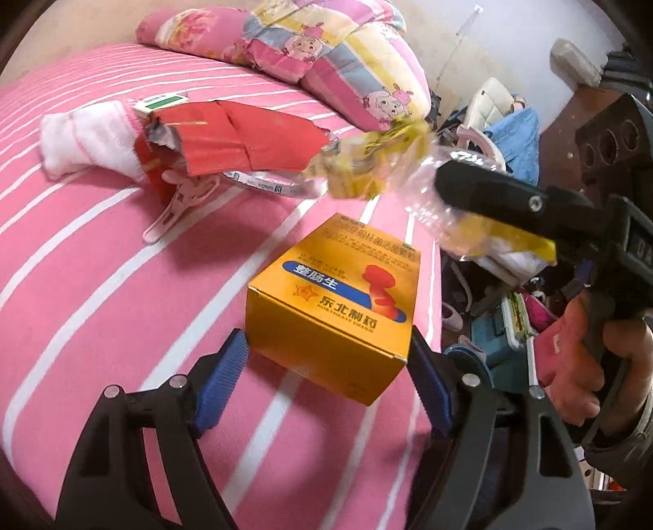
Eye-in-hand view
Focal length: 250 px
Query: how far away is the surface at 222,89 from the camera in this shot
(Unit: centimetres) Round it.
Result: Maybe 39cm.
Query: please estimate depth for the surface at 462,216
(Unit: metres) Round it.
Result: About 0.09m.
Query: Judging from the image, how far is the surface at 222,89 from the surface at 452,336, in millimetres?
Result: Around 1239mm.
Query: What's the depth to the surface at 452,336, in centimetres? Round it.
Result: Approximately 103cm.
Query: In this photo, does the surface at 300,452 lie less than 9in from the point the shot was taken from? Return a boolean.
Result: true
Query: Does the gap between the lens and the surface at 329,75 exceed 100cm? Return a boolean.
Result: false
